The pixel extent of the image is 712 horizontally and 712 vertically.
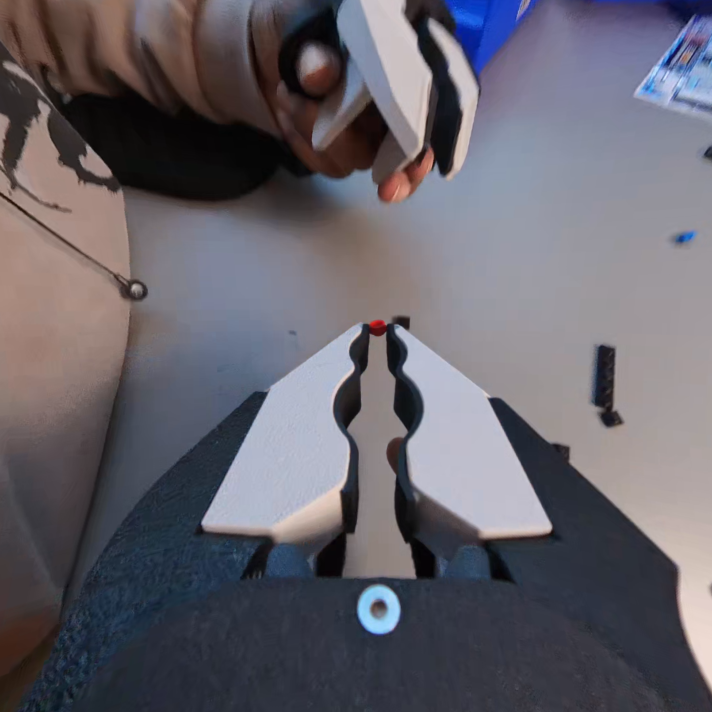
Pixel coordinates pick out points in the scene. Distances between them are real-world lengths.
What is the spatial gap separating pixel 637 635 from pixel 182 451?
189 mm

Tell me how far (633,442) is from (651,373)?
4.6 centimetres

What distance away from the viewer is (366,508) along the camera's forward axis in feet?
0.56

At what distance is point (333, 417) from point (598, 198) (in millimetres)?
286

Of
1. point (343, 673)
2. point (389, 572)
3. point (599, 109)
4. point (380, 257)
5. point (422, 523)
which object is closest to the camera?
point (343, 673)

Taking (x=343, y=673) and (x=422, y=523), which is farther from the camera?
(x=422, y=523)

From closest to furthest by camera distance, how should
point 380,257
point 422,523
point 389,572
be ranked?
point 422,523 → point 389,572 → point 380,257

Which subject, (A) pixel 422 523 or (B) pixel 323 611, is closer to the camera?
(B) pixel 323 611

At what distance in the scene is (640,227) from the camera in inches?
9.51

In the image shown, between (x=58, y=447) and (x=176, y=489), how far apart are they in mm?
146

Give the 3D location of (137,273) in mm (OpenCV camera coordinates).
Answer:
(-139, -53, 243)

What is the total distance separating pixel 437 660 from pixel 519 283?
222 mm

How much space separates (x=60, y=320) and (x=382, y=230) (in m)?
0.19

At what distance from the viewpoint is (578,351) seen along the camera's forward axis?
7.88 inches

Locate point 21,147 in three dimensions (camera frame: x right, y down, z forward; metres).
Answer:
(-0.167, -0.105, 0.194)

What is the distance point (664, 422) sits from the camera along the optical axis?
178mm

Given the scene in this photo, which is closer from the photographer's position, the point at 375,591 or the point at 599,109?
the point at 375,591

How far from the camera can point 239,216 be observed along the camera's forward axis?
263mm

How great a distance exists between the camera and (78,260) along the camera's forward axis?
0.21 m

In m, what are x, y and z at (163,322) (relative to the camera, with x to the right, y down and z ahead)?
(-0.114, -0.020, 0.224)

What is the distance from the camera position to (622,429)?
0.585 feet

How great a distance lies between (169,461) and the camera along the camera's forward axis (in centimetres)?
18.6

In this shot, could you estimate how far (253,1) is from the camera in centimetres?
20.0
